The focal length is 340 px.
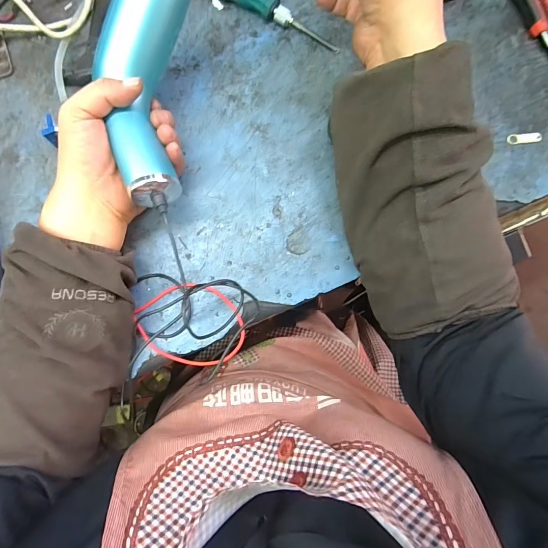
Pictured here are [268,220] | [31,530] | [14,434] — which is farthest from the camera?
[268,220]

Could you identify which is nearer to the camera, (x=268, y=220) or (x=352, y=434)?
(x=352, y=434)

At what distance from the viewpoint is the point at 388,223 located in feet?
0.989

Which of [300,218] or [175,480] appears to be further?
[300,218]

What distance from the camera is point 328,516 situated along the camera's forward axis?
0.213 m

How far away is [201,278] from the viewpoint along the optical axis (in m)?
0.346

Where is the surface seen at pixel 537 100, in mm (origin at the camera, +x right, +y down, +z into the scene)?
(279, -188, 392)

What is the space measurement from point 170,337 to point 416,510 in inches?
9.25

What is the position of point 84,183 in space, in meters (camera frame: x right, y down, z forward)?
(-0.160, -0.077, 0.268)

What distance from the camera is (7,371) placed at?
24.1 centimetres

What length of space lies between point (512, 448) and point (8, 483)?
338mm

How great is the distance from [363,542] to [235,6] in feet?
1.653

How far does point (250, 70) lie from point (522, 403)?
0.387 meters

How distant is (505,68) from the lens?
39.4 centimetres

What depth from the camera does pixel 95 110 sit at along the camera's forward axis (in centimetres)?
26.4

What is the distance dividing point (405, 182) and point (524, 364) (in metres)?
0.155

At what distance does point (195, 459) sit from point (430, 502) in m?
0.157

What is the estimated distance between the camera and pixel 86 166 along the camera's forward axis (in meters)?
0.265

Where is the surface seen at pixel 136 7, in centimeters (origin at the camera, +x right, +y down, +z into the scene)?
(-11.6, -22.4, 26.7)

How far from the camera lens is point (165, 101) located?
362 mm

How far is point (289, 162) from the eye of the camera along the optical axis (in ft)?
1.201

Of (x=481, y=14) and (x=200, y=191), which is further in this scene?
(x=481, y=14)

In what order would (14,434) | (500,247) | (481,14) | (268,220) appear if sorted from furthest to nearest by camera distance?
(481,14), (268,220), (500,247), (14,434)
